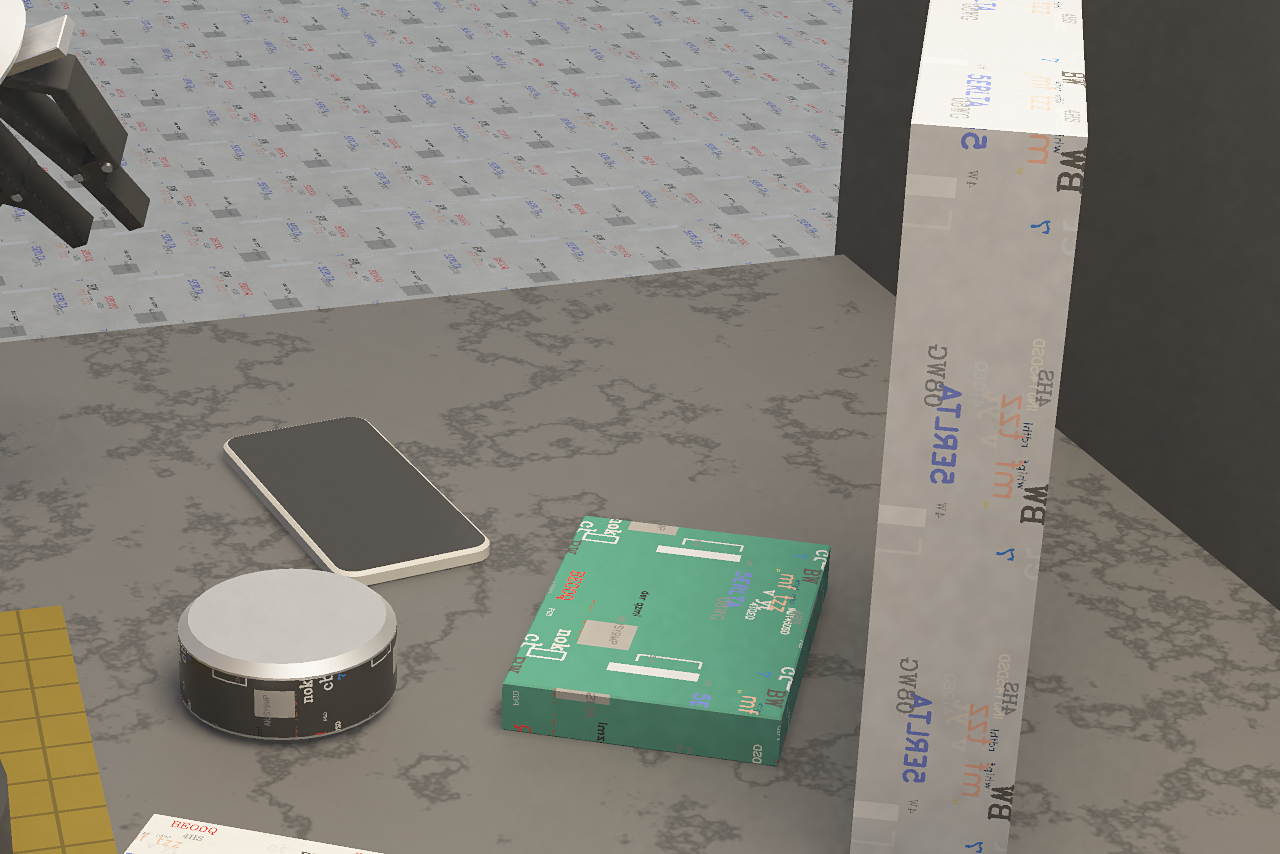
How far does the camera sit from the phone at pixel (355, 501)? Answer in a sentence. The phone at pixel (355, 501) appears at a camera distance of 1.164 metres.
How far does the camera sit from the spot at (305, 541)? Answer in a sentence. The spot at (305, 541) appears at a camera distance of 1.131 metres.
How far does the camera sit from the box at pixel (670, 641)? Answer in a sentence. The box at pixel (670, 641) appears at a camera distance of 1.031 metres.
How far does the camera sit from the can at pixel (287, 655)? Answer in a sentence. The can at pixel (287, 655) appears at a camera distance of 0.983 metres.
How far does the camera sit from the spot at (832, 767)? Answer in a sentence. The spot at (832, 767) appears at a camera distance of 0.991 metres.
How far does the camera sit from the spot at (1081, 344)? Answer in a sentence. The spot at (1081, 344) appears at a camera distance of 1.252 metres.
